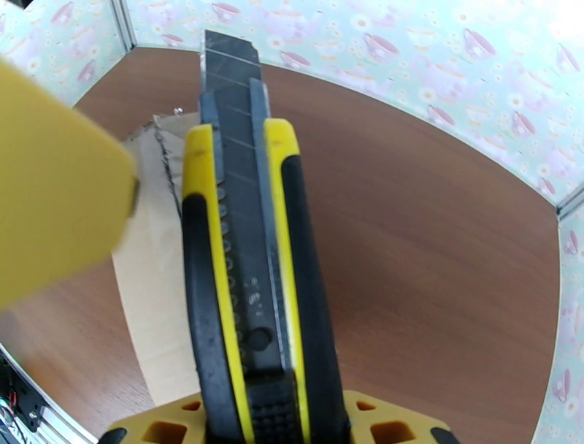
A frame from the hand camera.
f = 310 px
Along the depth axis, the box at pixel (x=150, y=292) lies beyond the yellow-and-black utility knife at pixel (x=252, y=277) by 5.0 inches.
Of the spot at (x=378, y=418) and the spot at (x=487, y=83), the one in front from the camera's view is the spot at (x=378, y=418).
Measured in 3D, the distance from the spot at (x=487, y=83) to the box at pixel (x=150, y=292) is 23.7 inches.
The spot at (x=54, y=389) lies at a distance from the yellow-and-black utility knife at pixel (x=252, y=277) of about 17.1 inches.
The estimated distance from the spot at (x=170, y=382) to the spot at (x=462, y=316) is 14.9 inches.
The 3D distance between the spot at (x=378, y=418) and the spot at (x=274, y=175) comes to 2.5 inches.
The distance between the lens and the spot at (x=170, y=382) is 6.9 inches.
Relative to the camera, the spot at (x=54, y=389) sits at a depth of 11.6 inches.
